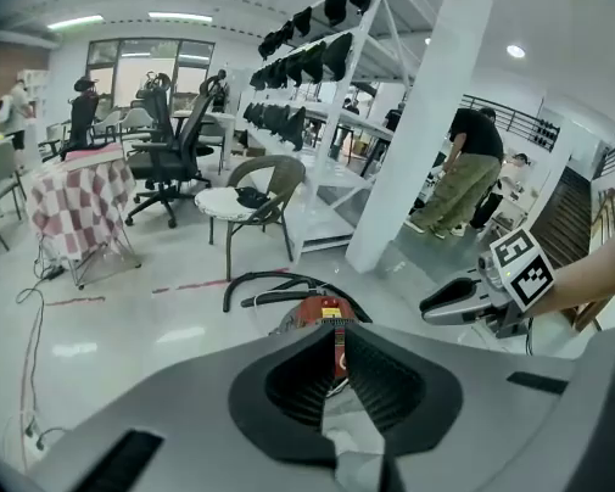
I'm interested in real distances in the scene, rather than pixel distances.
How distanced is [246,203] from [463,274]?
1005mm

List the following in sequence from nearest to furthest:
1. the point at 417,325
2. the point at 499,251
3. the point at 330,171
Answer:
the point at 499,251, the point at 417,325, the point at 330,171

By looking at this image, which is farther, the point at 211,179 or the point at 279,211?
the point at 211,179

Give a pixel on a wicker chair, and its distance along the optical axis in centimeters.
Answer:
(277, 179), 114.6 centimeters

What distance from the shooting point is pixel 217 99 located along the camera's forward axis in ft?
9.86

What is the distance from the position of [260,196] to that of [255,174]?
4.171 ft

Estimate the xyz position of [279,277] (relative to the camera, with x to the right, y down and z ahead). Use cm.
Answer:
(-18.3, 20.2, 119.9)

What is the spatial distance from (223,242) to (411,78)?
1.75 metres

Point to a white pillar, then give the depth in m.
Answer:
[432, 134], 0.802 m

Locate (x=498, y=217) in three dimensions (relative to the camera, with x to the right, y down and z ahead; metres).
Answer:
(2.907, -0.419, 1.907)

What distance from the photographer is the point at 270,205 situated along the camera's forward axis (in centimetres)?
87.9

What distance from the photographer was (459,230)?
1.84 metres

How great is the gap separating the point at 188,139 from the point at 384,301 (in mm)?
1842

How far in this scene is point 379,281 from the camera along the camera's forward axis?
1.38m

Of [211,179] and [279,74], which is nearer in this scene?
[279,74]

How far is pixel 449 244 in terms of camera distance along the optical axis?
1602 mm

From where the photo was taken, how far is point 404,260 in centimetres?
120.0

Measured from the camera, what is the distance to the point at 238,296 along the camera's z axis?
1019 millimetres

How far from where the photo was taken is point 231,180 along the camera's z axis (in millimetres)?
1149
